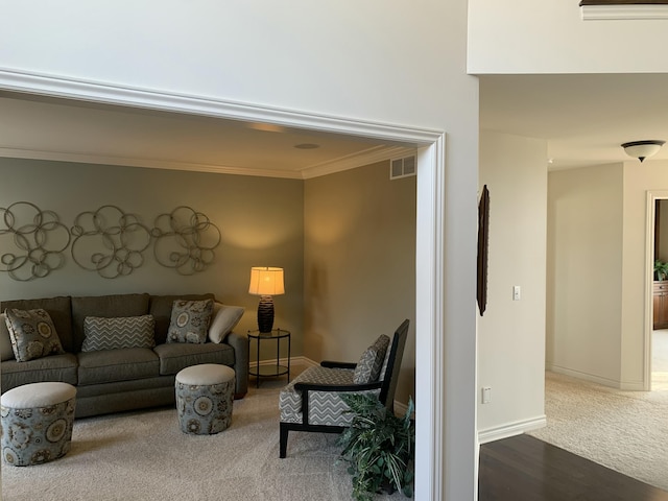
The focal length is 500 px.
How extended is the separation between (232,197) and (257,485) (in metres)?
3.39

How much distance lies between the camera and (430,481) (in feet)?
7.49

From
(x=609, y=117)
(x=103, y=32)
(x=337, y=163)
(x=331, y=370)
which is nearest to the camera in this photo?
(x=103, y=32)

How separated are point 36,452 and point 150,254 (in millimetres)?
2378

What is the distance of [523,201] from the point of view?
3.99 metres

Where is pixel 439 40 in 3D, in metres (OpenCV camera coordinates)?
(0.49, -0.98, 2.32)

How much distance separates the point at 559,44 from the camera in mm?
2387

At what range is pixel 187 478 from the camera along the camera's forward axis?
3158mm

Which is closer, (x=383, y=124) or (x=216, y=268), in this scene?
(x=383, y=124)

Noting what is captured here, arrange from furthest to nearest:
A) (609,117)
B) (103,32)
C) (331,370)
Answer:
(331,370), (609,117), (103,32)

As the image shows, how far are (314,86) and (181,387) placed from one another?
8.94 ft

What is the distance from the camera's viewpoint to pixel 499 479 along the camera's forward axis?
318 centimetres

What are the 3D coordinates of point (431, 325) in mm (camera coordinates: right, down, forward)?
(448, 342, 2291)

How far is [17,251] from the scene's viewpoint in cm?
472

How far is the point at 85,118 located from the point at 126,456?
2382 millimetres

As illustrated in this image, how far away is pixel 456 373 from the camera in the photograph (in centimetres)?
237

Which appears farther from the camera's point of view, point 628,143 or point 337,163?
point 337,163

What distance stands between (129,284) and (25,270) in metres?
0.94

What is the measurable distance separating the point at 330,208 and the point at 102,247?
2.39m

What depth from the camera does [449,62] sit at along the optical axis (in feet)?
7.72

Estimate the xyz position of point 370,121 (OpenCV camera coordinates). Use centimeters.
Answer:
(15, -55, 213)

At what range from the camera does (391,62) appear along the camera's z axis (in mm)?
2199

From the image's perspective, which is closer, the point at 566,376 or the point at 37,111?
the point at 37,111
